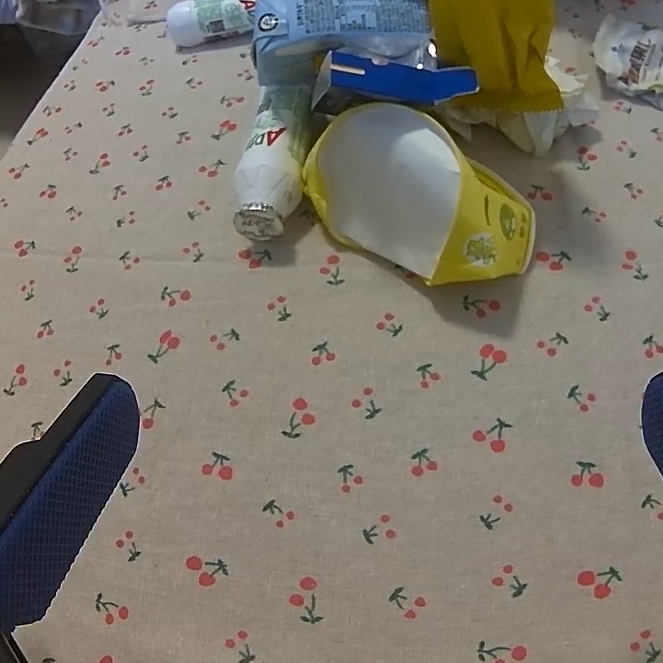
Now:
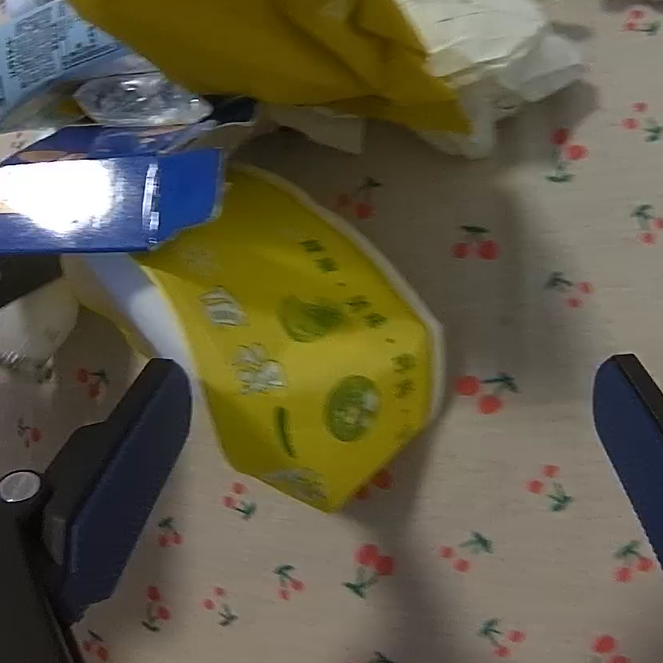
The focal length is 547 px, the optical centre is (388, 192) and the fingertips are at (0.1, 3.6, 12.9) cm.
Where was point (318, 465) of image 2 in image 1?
[496, 240]
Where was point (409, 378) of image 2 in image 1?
[524, 228]
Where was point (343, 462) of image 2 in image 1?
[503, 249]
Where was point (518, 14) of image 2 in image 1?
[573, 78]
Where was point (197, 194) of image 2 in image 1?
[461, 91]
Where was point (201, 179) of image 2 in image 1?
[462, 85]
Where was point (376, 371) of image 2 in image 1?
[516, 212]
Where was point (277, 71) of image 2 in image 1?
[490, 53]
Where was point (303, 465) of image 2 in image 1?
[492, 233]
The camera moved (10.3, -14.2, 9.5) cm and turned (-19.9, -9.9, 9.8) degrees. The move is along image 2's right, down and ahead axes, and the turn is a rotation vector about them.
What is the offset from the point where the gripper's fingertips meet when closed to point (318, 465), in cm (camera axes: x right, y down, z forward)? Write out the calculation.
In image 1: (496, 240)
Lens distortion: large, but it has little effect on this depth
With the camera's turn undone = (496, 240) rotated by (19.9, 9.9, -9.8) degrees = (596, 14)
Disparity in y = 14 - 465 = -451 px
Pixels from centre = 14 - 192 = -178 px
Depth = (focal length × move down - pixels from centre × move ahead) / disparity = (547 × (-14.2) - (-178) × 9.5) / (-451) = (-7767.4 - (-1691)) / (-451) = -6076.4 / (-451) = 13.5 cm
Right of the camera ≈ -1.9 cm
Down from the camera ≈ 7.4 cm
From the fingertips = (right, down, depth) - fingertips = (-1.9, 7.4, 13.5) - (0.1, 3.6, 12.9) = (-2.0, 3.8, 0.6) cm
Is that point where the fingertips would close? no
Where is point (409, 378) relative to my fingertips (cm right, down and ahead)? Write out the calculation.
In image 1: (524, 228)
Lens distortion: small
With the camera's turn undone = (524, 228) rotated by (19.9, 9.9, -9.8) degrees = (627, -6)
Disparity in y = -6 - 378 = -384 px
Pixels from centre = -6 - 192 = -198 px
Depth = (focal length × move down - pixels from centre × move ahead) / disparity = (547 × (-14.2) - (-198) × 9.5) / (-384) = (-7767.4 - (-1881)) / (-384) = -5886.4 / (-384) = 15.3 cm
Right of the camera ≈ 0.6 cm
Down from the camera ≈ 5.4 cm
From the fingertips = (right, down, depth) - fingertips = (0.6, 5.4, 15.3) - (0.1, 3.6, 12.9) = (0.5, 1.8, 2.4) cm
Is that point where the fingertips would close? no
